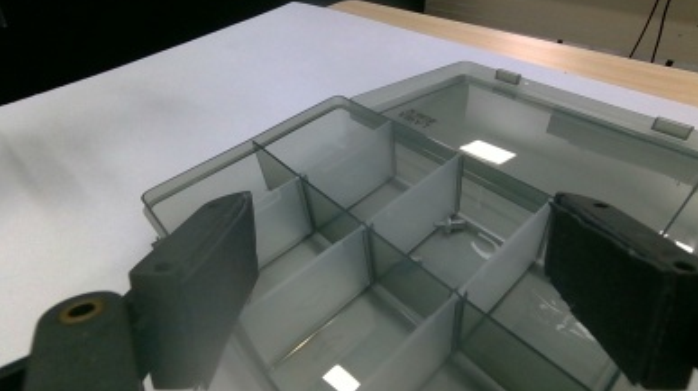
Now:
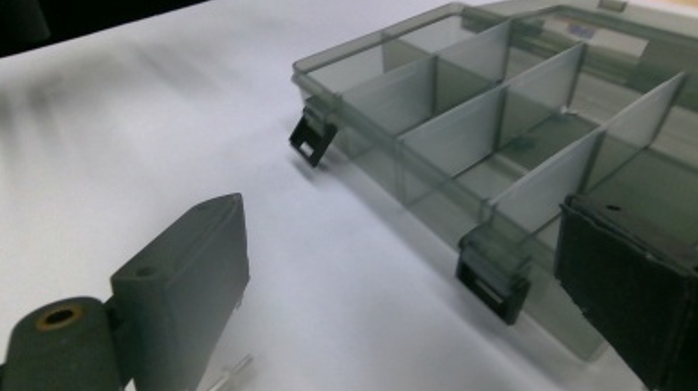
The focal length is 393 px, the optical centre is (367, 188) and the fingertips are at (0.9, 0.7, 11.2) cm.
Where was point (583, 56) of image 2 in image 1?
[462, 167]
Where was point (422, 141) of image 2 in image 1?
[281, 299]
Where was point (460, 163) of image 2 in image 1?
[333, 305]
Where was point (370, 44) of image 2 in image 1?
[241, 154]
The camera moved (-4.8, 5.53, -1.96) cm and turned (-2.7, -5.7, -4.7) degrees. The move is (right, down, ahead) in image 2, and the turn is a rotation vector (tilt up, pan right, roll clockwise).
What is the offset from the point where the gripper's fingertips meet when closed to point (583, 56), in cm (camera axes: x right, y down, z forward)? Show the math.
Match in image 1: (462, 167)
Lens distortion: small
With the camera's turn undone = (462, 167) rotated by (2.7, 5.7, 4.7) degrees = (507, 157)
Shift in y = 157 − 56 = 101 px
Pixels from centre = 157 − 188 = -31 px
Depth = (focal length × move down − pixels from centre × move ahead) ÷ shift = (393 × 5.53 − (-31) × (-1.96)) ÷ 101 = (2173.29 − 60.76) ÷ 101 = 2112.53 ÷ 101 = 20.9 cm
Right of the camera = (x − centre x) × depth ÷ focal length = (583 − 367) × 20.9 ÷ 393 = 11.5 cm
Down from the camera = (y − centre y) × depth ÷ focal length = (56 − 188) × 20.9 ÷ 393 = -7.0 cm
Offset = (right, down, depth) − fingertips = (11.5, -7.0, 20.9) − (0.9, 0.7, 11.2) = (10.6, -7.7, 9.7) cm
If I closed now, would that point be between the fingertips? no
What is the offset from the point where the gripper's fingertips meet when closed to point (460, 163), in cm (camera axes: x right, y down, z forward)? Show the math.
Match in image 1: (333, 305)
Lens distortion: small
With the camera's turn undone = (333, 305) rotated by (2.7, 5.7, 4.7) degrees = (364, 283)
Shift in y = 283 − 163 = 120 px
Pixels from centre = 283 − 188 = 95 px
Depth = (focal length × move down − pixels from centre × move ahead) ÷ shift = (393 × 5.53 − 95 × (-1.96)) ÷ 120 = (2173.29 − (-186.2)) ÷ 120 = 2359.49 ÷ 120 = 19.7 cm
Right of the camera = (x − centre x) × depth ÷ focal length = (460 − 367) × 19.7 ÷ 393 = 4.7 cm
Down from the camera = (y − centre y) × depth ÷ focal length = (163 − 188) × 19.7 ÷ 393 = -1.3 cm
Offset = (right, down, depth) − fingertips = (4.7, -1.3, 19.7) − (0.9, 0.7, 11.2) = (3.8, -2.0, 8.5) cm
If I closed now, would that point be between the fingertips? no
